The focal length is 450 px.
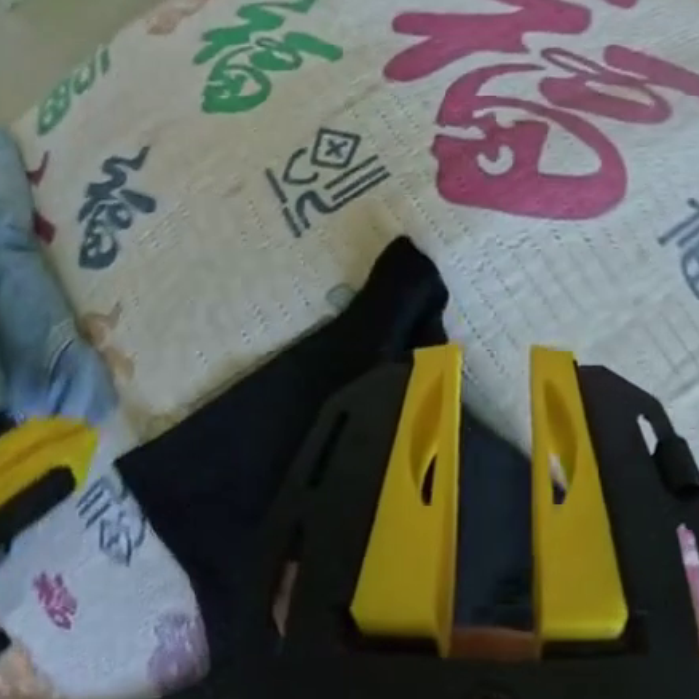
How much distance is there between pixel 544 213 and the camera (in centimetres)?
26.4

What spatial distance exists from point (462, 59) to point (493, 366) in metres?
0.230

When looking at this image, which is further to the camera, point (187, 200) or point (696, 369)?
point (187, 200)

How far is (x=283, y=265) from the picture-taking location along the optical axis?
304 mm

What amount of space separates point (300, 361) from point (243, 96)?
217 mm

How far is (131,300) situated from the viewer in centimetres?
33.4

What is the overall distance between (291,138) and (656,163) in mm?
264

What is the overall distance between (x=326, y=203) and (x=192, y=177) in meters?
0.115

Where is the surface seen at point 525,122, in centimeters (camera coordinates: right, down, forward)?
(11.3, -16.1, 27.2)

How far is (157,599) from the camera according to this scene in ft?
0.986

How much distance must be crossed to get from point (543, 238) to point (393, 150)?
119 mm

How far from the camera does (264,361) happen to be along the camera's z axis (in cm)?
30.1

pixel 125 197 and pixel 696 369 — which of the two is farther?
pixel 125 197

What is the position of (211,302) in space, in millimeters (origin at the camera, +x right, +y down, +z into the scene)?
(-97, -32, 315)

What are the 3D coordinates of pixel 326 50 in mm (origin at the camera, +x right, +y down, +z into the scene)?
(-33, -233, 319)

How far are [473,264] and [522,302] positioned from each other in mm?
40

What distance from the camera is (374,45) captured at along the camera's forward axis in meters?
0.310

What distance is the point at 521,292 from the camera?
0.264 metres

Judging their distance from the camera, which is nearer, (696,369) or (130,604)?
(696,369)

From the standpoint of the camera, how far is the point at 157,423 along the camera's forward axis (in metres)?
0.317

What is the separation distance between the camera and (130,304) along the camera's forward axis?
334mm
